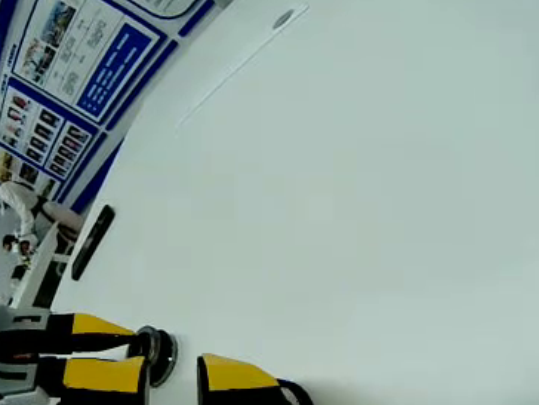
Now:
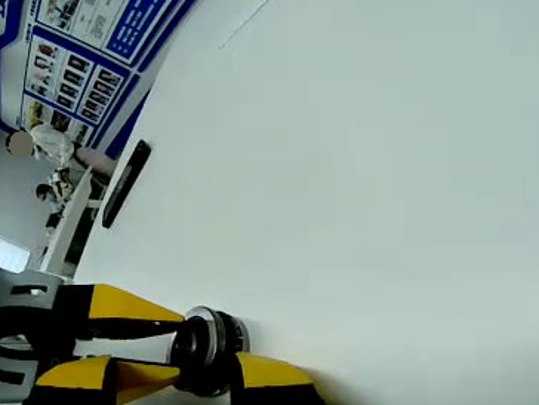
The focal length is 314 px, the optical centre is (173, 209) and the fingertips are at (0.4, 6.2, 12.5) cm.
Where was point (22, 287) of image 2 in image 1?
[21, 317]
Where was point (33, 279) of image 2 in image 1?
[28, 312]
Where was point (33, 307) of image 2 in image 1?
[31, 329]
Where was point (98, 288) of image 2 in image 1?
[77, 316]
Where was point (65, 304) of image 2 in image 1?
[54, 327]
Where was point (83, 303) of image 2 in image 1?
[67, 326]
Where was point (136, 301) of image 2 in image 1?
[104, 324]
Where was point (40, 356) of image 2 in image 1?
[38, 361]
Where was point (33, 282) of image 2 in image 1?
[29, 314]
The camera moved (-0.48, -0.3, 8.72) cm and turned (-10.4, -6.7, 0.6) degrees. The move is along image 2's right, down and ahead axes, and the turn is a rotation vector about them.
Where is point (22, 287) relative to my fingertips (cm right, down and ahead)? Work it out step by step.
In image 1: (21, 317)
Lens distortion: too large to triangulate
Depth ~ 16.2 cm
Right of the camera ~ -8.6 cm
Down from the camera ~ 4.4 cm
From the fingertips = (right, down, depth) - fingertips = (-8.6, 4.4, 16.2) - (0.4, 6.2, 12.5) = (-9.0, -1.8, 3.7) cm
Between the fingers? no
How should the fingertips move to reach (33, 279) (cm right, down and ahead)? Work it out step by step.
In image 1: (28, 312)
Lens distortion: too large to triangulate
Depth ~ 16.4 cm
Right of the camera ~ -8.0 cm
Down from the camera ~ 4.0 cm
From the fingertips = (right, down, depth) - fingertips = (-8.0, 4.0, 16.4) - (0.4, 6.2, 12.5) = (-8.4, -2.2, 3.9) cm
Between the fingers? no
